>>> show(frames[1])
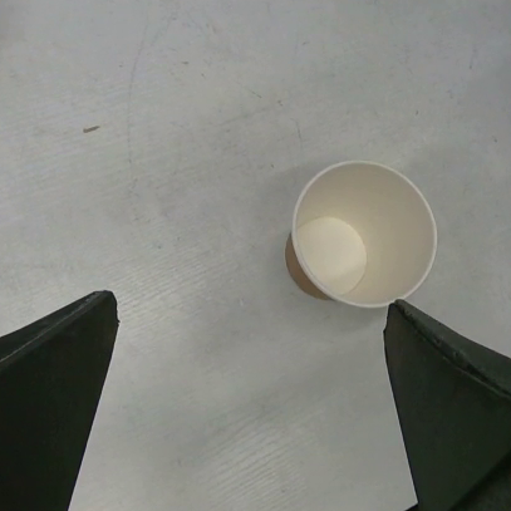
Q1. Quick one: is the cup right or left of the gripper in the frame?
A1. Right.

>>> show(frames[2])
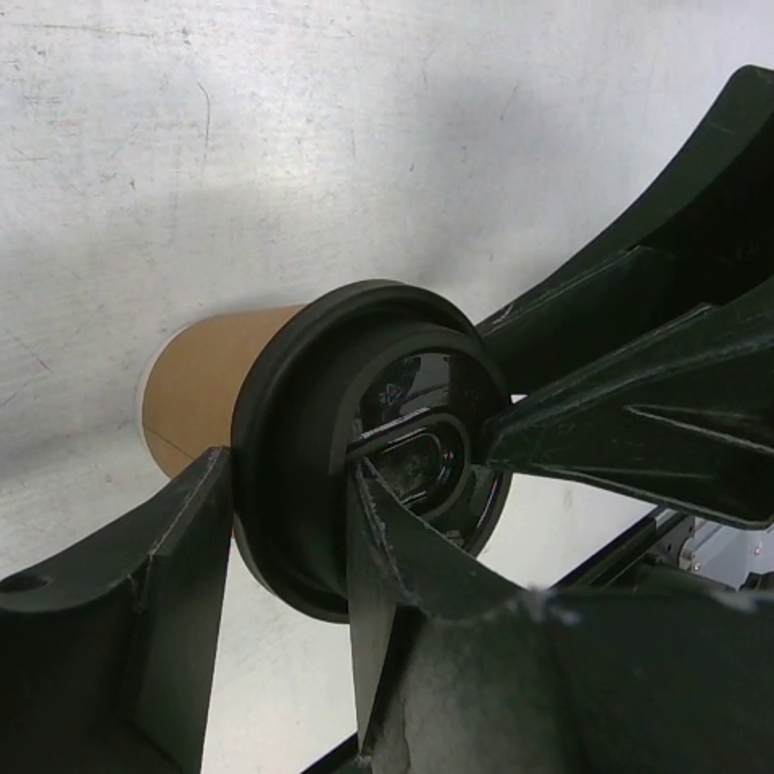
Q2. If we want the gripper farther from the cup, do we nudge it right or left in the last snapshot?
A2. Right.

